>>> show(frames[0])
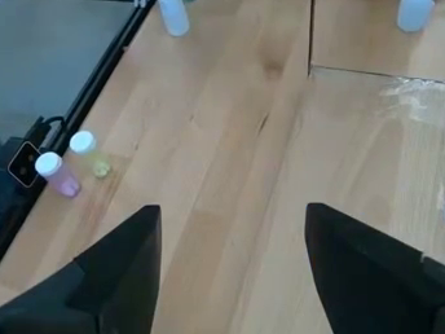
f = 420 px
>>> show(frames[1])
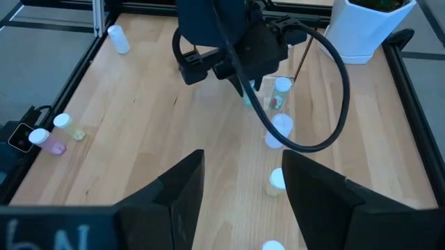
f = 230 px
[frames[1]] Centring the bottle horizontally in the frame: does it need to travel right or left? right
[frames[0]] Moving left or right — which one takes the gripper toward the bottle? left
